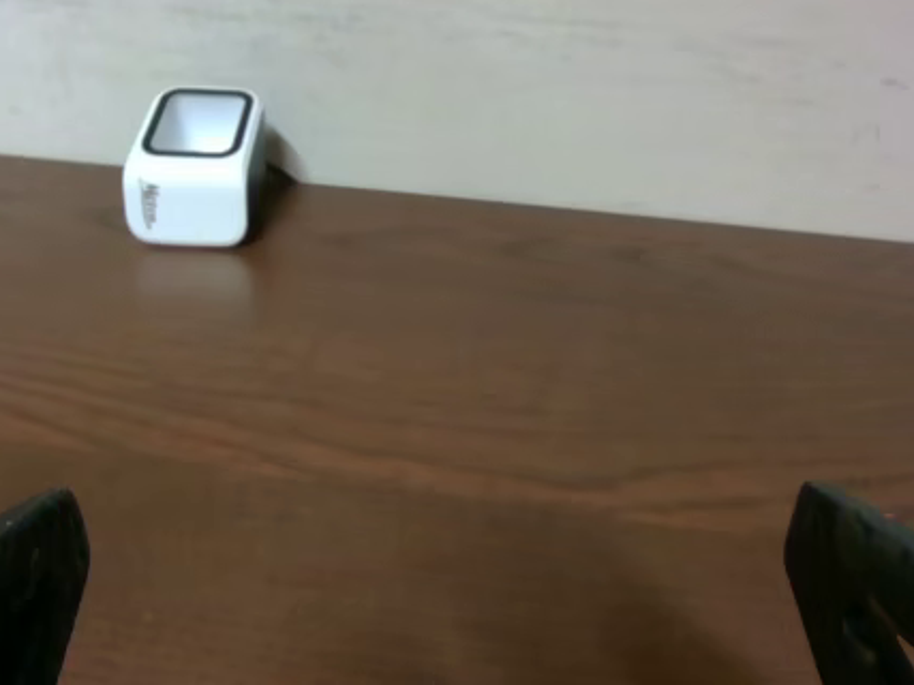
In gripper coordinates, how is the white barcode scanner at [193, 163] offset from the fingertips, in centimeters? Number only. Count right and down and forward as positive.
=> [-16.6, 4.5, 40.4]
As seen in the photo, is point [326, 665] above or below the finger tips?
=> Below
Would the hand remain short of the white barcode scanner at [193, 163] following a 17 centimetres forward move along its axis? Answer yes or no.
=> Yes
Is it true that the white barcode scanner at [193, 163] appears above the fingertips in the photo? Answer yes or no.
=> Yes
